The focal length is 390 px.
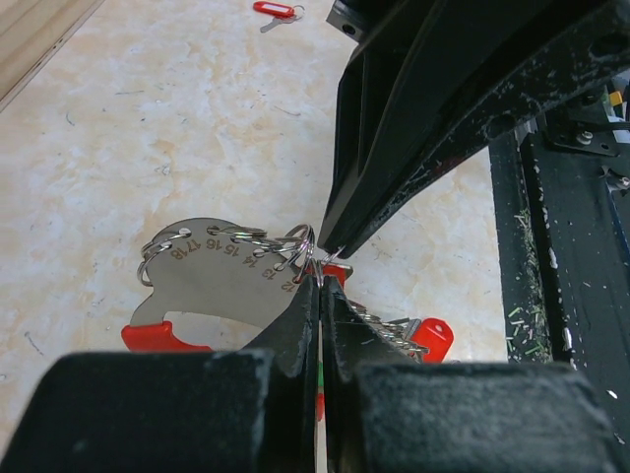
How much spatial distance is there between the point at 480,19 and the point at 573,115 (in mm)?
342

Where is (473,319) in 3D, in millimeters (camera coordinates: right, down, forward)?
(104, 56, 258)

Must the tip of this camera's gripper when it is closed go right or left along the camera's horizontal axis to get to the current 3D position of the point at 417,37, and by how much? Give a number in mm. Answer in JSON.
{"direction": "right", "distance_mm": 26}

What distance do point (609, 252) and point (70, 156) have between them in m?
0.43

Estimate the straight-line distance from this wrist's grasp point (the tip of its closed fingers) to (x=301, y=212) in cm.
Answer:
14.7

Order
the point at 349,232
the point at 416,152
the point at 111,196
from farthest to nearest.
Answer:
the point at 111,196, the point at 349,232, the point at 416,152

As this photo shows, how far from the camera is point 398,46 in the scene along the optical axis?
0.14 meters

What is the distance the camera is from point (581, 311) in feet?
0.88

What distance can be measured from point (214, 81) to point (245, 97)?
0.04 meters

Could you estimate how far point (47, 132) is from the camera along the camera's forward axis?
305 mm

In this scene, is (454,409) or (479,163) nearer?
(454,409)

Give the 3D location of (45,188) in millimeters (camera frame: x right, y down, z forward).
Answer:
(-199, -35, 276)

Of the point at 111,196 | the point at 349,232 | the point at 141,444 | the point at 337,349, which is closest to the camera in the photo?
the point at 141,444

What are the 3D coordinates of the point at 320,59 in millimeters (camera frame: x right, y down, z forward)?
(0, -185, 399)

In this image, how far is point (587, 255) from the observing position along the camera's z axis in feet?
0.96

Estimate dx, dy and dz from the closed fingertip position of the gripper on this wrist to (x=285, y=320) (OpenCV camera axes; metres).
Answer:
(-0.010, 0.002, -0.050)

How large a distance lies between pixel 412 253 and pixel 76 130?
0.28 meters

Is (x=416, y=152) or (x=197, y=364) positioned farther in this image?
(x=416, y=152)

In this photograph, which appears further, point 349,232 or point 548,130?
point 548,130

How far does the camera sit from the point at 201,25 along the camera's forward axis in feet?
1.35

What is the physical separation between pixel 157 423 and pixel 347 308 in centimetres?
8.2

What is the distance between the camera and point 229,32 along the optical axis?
408 mm

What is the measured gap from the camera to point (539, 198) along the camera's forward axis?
12.81 inches

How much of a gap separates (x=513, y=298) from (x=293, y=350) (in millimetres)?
258

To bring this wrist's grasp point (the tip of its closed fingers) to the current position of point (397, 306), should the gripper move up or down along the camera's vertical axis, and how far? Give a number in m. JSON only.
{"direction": "down", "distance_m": 0.027}

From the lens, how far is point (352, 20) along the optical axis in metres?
0.15

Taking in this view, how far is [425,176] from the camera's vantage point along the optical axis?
0.13 metres
